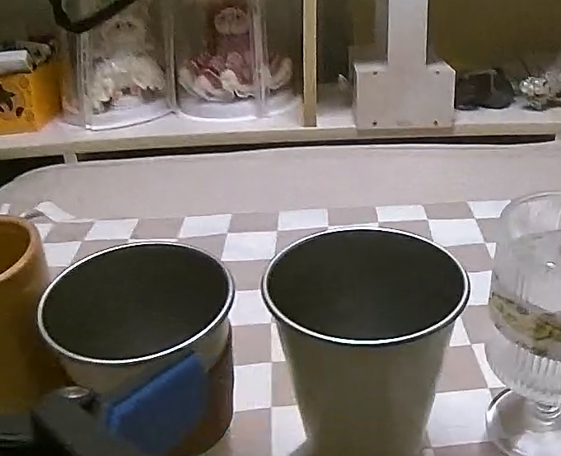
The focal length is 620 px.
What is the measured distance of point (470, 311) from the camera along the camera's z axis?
0.379 meters

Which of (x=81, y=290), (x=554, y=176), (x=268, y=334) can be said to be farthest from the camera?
(x=554, y=176)

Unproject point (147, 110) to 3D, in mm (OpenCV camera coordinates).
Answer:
(-198, -168, 873)

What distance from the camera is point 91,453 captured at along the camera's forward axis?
0.082 meters

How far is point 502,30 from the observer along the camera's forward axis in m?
0.951

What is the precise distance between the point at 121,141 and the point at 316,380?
2.118ft

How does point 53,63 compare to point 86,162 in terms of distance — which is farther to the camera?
point 53,63

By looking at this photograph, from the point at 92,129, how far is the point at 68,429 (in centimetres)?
81.1

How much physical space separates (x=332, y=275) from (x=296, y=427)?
8.7 cm

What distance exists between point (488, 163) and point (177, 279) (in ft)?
1.715

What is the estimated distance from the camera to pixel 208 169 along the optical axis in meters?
0.714

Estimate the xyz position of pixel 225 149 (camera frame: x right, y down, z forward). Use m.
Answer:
(-0.074, -0.102, 0.810)

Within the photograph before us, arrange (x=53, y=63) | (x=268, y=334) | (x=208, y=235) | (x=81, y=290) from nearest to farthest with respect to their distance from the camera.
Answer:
(x=81, y=290) → (x=268, y=334) → (x=208, y=235) → (x=53, y=63)

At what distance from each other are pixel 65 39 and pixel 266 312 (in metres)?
0.616

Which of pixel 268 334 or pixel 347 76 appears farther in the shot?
pixel 347 76

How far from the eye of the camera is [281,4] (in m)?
0.802

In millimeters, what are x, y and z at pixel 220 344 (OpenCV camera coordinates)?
(-24, 45, 238)

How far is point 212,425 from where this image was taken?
250 mm

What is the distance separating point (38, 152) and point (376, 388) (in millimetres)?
727

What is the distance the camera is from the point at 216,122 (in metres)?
0.833

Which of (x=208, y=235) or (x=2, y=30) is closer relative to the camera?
(x=208, y=235)

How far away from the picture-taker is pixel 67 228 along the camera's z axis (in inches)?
20.11

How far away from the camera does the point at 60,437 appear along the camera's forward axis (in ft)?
0.282
